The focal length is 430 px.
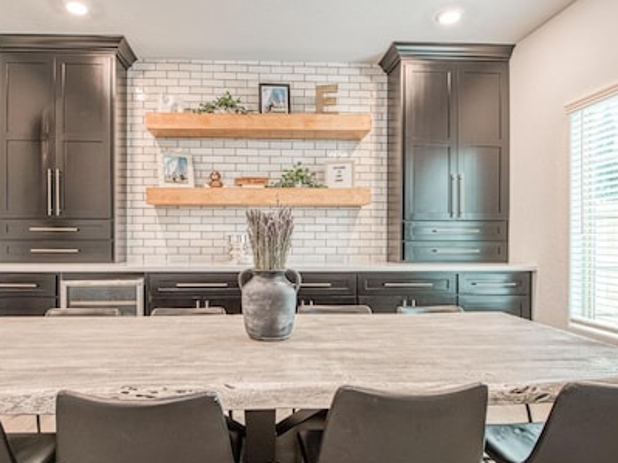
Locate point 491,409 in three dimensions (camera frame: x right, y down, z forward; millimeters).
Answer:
(1262, 1256, 3126)

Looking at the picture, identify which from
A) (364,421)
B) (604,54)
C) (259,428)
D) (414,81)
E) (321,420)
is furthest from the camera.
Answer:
(414,81)

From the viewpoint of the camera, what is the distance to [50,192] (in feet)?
10.4

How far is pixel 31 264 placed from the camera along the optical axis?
311 centimetres

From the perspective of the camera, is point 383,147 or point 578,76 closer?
point 578,76

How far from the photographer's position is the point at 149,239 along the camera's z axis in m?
3.62

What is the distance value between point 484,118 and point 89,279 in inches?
131

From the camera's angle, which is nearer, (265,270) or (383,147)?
(265,270)

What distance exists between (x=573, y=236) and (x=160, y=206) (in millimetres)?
3123

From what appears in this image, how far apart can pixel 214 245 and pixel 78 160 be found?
129 centimetres

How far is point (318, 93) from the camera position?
12.1 feet

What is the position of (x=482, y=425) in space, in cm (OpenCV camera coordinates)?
(40, 46, 105)

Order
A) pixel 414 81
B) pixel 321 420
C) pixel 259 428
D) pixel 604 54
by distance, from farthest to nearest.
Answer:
1. pixel 414 81
2. pixel 604 54
3. pixel 321 420
4. pixel 259 428

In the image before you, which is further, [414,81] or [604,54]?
[414,81]

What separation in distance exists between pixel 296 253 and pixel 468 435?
2813 millimetres

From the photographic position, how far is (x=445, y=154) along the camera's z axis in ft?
11.9

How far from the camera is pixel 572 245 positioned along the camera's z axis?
10.1ft

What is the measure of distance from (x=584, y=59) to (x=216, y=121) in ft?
8.32

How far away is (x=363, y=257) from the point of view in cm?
387

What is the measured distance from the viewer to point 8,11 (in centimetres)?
277

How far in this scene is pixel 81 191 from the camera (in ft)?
10.6

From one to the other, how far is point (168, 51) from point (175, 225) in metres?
1.44

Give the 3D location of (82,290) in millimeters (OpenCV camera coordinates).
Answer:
(-1628, 424, 2909)
